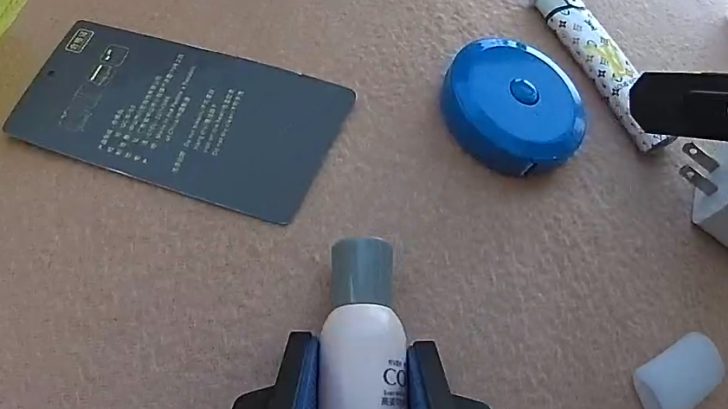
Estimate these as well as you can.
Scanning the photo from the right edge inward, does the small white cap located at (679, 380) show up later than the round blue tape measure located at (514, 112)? no
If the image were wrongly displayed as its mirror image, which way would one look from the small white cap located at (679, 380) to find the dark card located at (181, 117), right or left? right
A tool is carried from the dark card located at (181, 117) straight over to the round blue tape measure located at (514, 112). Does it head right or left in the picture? right
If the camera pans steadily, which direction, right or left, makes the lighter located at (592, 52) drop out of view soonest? left
